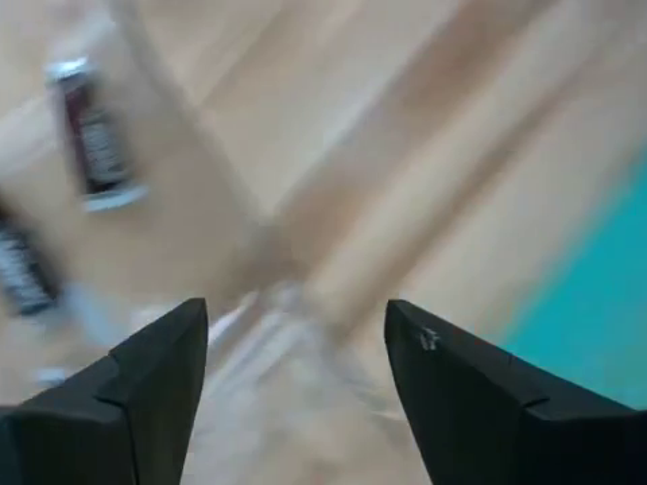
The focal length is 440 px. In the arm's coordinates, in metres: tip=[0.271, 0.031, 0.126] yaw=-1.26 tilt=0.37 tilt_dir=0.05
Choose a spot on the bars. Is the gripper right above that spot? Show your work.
Bars: at (90, 132)
Where the gripper would land: (256, 282)
Gap right in the picture ≈ -0.086 m
Gap up in the picture ≈ 0.079 m
Picture right, in the arm's axes = (cos(yaw), sin(yaw)) = (cos(-1.26), sin(-1.26)) = (0.306, -0.952)
Picture up, in the arm's axes = (-sin(yaw), cos(yaw)) = (0.952, 0.306)
Move = gap right * picture right + gap up * picture up = -0.086 * (0.306, -0.952) + 0.079 * (0.952, 0.306) = (0.049, 0.106) m
Goal = tip + move = (0.271, 0.031) + (0.049, 0.106) = (0.320, 0.137) m
Length of the move = sqrt(0.049^2 + 0.106^2) = 0.117 m
Lined up (within 0.02 m)? 0.117 >= 0.02, so no
